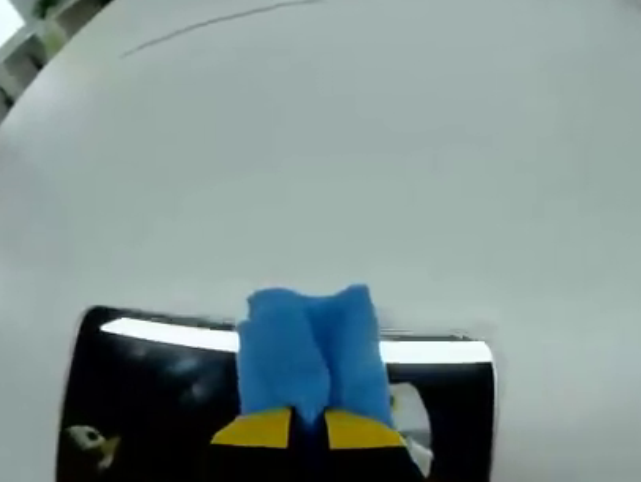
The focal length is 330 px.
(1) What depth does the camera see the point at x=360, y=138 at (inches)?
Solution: 7.8
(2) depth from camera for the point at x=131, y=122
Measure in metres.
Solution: 0.265
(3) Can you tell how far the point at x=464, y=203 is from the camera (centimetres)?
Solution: 16.4
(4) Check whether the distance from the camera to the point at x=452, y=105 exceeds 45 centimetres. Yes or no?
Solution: No.
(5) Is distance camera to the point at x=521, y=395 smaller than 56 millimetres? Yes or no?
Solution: No.
